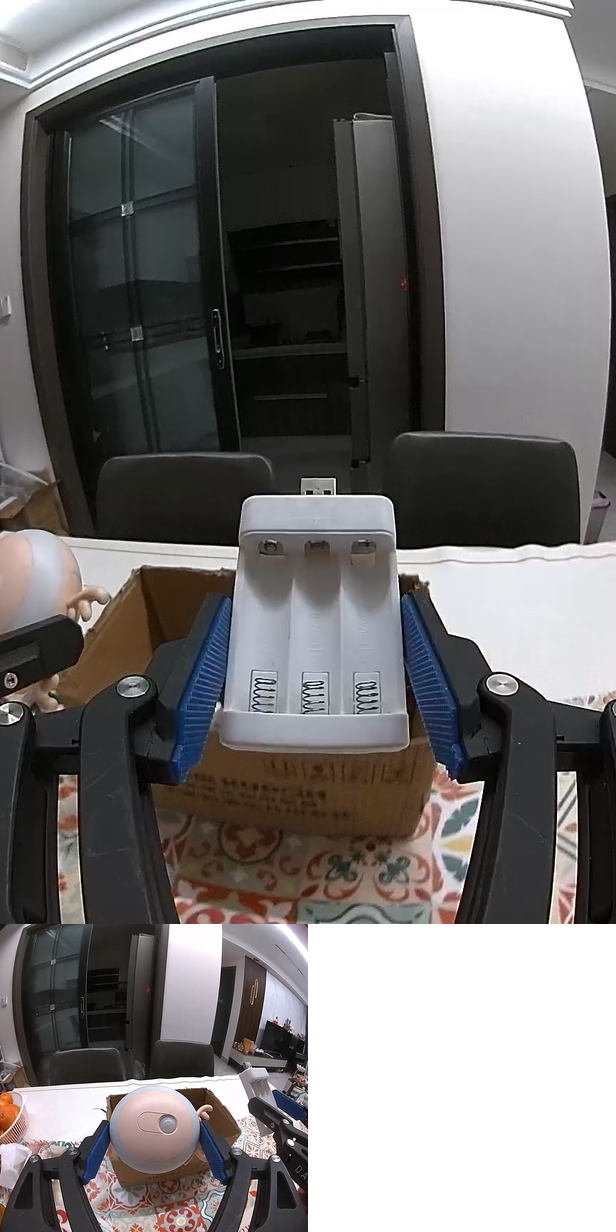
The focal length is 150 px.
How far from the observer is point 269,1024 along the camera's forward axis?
226.4cm

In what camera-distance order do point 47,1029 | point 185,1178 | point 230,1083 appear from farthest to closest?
point 47,1029 → point 230,1083 → point 185,1178

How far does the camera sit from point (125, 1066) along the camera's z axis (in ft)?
6.058

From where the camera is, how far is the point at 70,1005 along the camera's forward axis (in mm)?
1121

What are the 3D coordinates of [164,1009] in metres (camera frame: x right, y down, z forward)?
(0.093, -0.640, 1.256)

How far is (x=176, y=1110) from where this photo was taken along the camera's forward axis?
98mm

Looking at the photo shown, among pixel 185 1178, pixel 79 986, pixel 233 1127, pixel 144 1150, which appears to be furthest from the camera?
pixel 79 986

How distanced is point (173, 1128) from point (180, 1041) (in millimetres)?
773

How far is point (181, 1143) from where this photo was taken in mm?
89

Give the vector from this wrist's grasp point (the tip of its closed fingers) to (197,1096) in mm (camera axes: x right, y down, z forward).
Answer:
(104, 3, 210)

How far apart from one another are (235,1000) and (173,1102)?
3.047m

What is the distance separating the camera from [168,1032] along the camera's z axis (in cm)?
139.3

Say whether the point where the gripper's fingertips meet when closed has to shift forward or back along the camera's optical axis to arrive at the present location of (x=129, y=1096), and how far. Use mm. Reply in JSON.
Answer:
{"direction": "back", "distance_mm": 21}

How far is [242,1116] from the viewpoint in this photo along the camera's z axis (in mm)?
460

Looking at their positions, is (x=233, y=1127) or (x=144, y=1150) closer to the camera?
(x=144, y=1150)

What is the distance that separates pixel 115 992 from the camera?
2.726 metres

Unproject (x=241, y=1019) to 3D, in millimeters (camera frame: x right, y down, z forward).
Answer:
(1658, -1140, 2243)

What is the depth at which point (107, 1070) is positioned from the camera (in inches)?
25.15

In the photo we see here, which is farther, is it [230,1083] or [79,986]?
[79,986]

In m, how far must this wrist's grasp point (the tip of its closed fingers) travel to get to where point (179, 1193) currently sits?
0.246

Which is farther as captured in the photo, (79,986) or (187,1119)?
(79,986)

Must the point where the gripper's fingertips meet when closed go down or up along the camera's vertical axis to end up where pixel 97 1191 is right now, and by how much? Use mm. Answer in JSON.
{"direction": "down", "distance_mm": 205}

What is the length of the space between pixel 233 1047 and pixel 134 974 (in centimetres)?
220.1

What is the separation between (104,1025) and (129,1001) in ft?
5.973

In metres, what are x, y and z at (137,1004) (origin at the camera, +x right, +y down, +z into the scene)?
(-0.177, -0.773, 1.385)

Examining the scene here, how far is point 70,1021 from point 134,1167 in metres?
1.520

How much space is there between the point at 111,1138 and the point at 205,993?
5.075 ft
